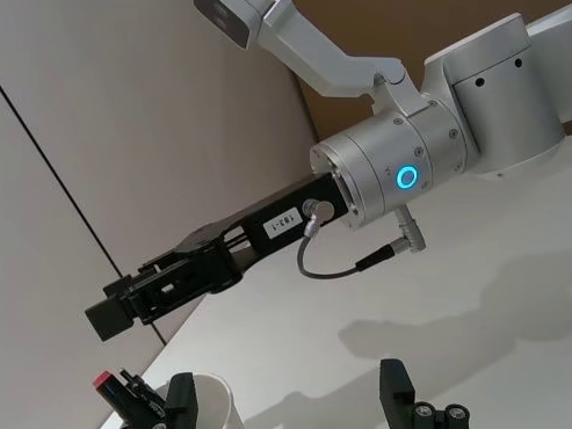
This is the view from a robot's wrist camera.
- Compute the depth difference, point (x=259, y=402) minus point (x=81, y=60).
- about -9.4 centimeters
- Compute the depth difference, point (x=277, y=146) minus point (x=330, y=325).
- about 38.6 centimeters
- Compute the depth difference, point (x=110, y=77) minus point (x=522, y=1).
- about -11.9 centimeters
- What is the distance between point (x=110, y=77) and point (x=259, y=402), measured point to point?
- about 41.3 centimeters
